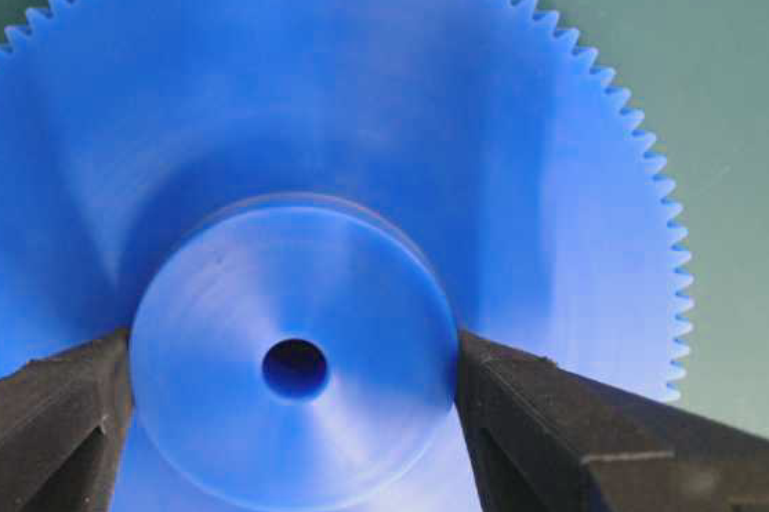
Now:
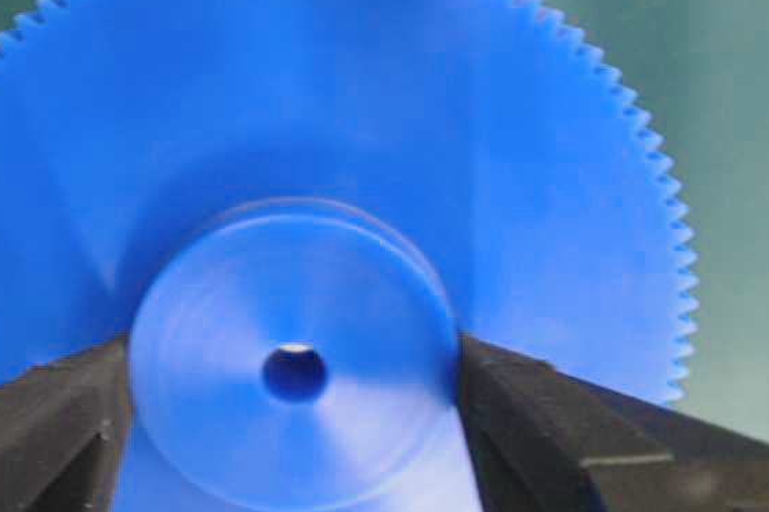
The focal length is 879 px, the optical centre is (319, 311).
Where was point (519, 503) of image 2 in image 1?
on the gripper
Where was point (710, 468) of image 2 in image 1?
on the gripper
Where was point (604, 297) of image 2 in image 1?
out of view
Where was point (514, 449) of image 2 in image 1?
on the gripper
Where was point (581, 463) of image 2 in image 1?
on the gripper
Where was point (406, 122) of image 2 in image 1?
out of view
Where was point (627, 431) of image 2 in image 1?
on the gripper
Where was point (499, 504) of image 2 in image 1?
on the gripper
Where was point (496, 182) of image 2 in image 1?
out of view
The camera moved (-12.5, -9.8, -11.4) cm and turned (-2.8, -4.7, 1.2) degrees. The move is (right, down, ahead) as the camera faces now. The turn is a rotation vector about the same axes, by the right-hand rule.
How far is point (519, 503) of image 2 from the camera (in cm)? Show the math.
Match in image 1: it moves with the camera, so can't triangulate
Estimated depth ≈ 13.2 cm
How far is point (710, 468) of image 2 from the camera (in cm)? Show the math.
Match in image 1: it moves with the camera, so can't triangulate
Estimated depth ≈ 9.2 cm
